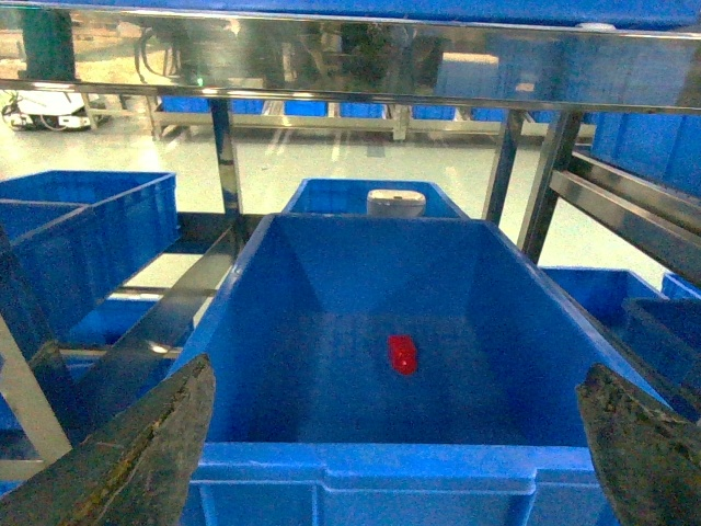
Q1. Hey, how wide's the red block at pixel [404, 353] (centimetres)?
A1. 3.8

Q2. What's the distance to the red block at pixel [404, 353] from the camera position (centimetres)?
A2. 59.3

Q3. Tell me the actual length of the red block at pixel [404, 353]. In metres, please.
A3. 0.057

